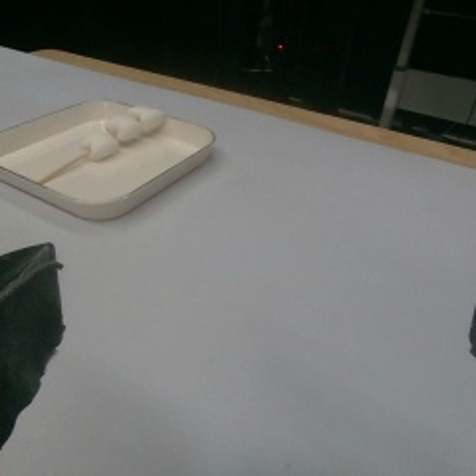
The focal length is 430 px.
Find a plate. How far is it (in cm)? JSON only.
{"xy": [102, 209], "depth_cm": 27.7}
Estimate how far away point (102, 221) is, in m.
0.287
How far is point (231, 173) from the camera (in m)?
0.349
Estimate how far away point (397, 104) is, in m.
1.665
